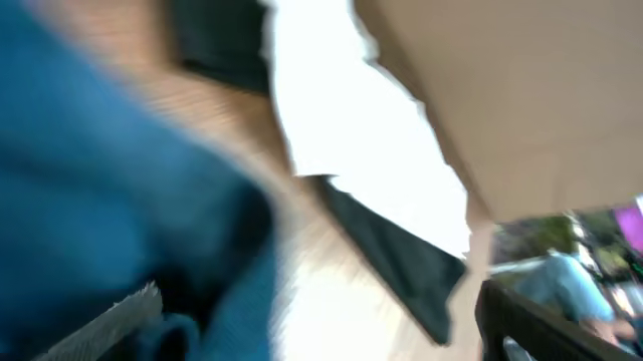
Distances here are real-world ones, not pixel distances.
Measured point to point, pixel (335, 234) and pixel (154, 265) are 164 millimeters apart.
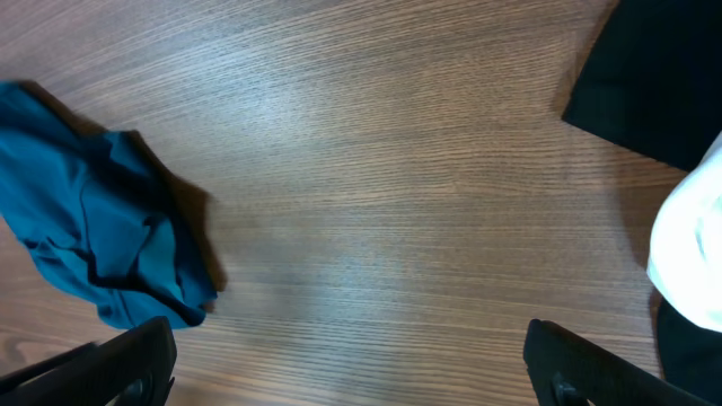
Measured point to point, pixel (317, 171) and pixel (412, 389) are 240 millimeters apart.
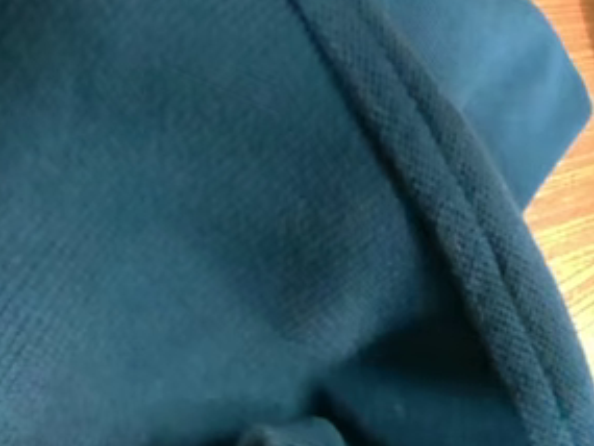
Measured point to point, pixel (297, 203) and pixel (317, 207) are 3 millimeters apart.
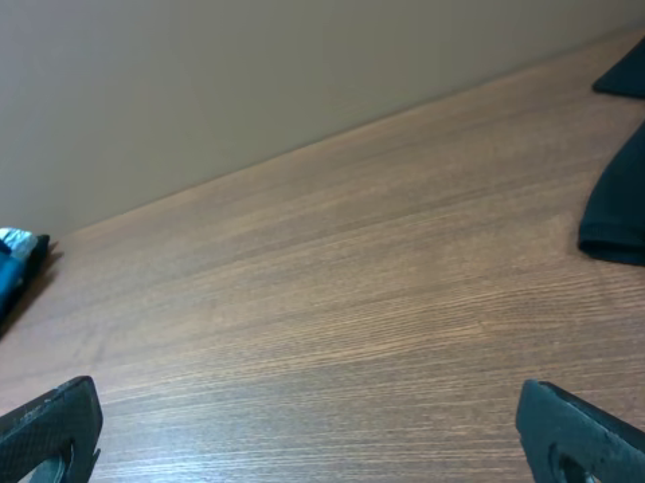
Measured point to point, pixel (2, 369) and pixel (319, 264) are 397 millimeters apart.
